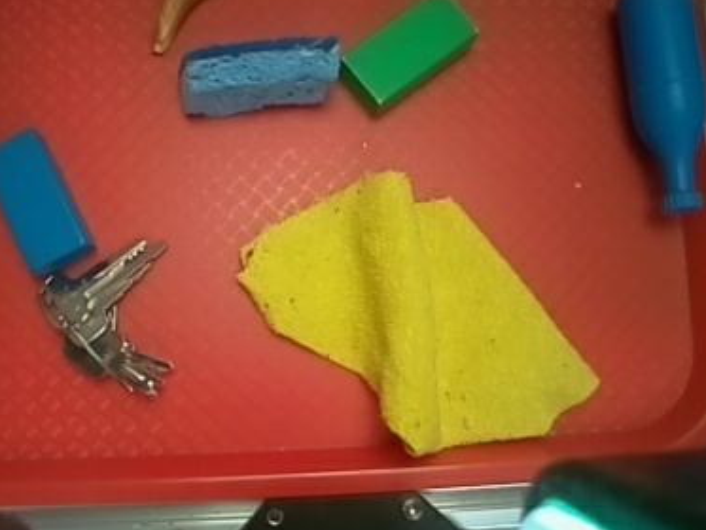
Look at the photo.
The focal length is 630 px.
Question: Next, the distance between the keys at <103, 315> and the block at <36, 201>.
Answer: 5.9 cm

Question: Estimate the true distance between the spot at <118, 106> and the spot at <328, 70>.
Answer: 10.1 cm

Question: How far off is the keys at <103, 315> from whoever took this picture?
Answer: 26.9 cm

